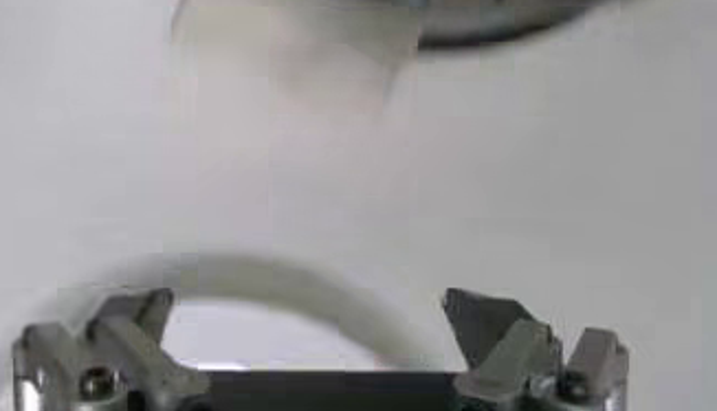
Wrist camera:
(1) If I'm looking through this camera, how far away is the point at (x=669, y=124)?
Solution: 50 cm
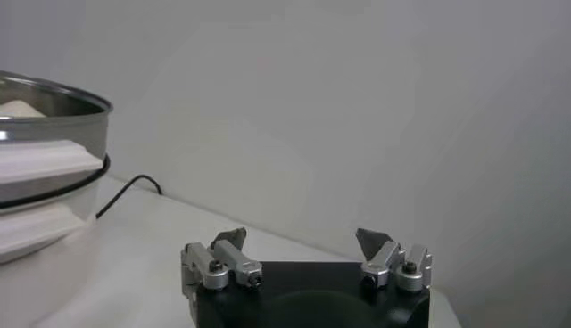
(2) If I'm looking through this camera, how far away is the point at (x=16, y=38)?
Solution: 67 cm
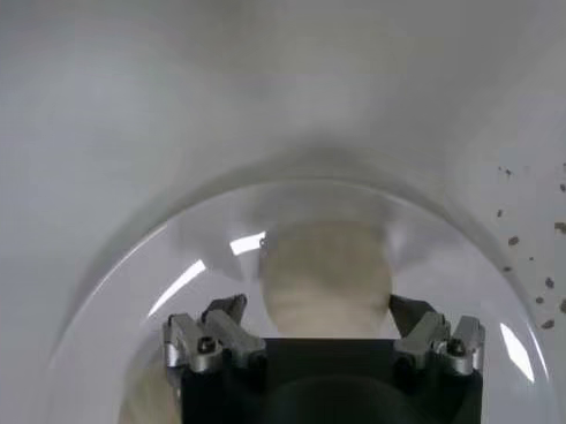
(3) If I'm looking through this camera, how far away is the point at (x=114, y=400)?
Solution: 24 cm
